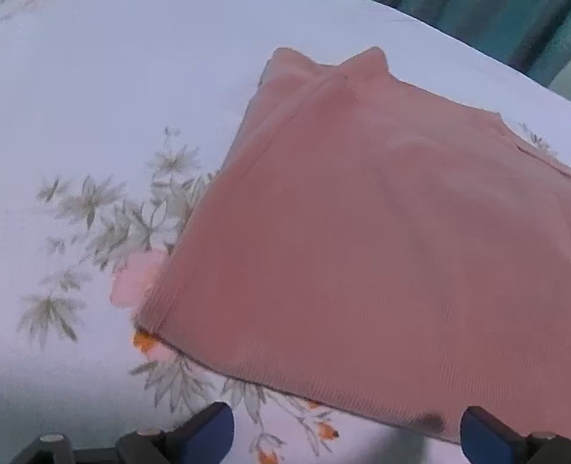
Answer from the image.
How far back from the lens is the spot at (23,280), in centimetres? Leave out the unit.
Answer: 15.8
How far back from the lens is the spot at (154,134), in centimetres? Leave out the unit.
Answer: 23.7
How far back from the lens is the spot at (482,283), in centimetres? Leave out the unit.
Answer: 21.7
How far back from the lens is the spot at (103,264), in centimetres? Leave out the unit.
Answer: 17.3
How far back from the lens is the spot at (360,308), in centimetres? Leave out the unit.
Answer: 18.7
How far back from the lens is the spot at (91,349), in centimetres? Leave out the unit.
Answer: 14.8
